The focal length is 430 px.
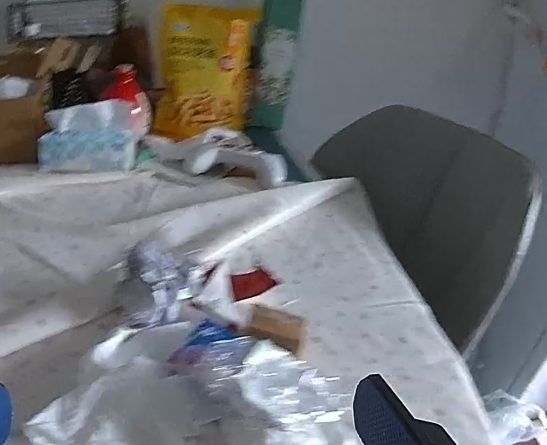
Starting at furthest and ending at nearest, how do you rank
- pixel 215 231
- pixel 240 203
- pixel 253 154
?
1. pixel 253 154
2. pixel 240 203
3. pixel 215 231

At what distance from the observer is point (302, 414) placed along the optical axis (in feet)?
0.749

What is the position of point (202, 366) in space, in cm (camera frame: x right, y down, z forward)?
(-4.0, 8.5, 24.0)

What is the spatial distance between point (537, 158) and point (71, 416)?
128.4 cm

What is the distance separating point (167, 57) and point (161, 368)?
722 millimetres

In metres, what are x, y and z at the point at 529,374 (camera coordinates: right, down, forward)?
(0.769, 0.402, 1.023)

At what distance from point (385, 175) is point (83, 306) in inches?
24.83

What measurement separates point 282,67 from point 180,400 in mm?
911

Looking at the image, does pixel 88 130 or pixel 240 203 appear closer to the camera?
pixel 240 203

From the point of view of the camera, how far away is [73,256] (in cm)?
39.3

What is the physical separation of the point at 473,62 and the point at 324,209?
0.891 m

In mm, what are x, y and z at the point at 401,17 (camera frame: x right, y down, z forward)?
(381, -570, 1065)

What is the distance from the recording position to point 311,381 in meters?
0.261

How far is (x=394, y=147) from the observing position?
80.6cm

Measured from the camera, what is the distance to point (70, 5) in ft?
2.556

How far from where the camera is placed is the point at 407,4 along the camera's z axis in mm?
1052

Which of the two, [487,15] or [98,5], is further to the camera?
[487,15]

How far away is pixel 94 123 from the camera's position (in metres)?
0.595

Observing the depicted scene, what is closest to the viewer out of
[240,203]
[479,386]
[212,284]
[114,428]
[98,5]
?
[114,428]

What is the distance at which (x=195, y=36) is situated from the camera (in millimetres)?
809

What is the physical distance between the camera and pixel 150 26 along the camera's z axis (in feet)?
3.171

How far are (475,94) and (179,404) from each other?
1.288 metres
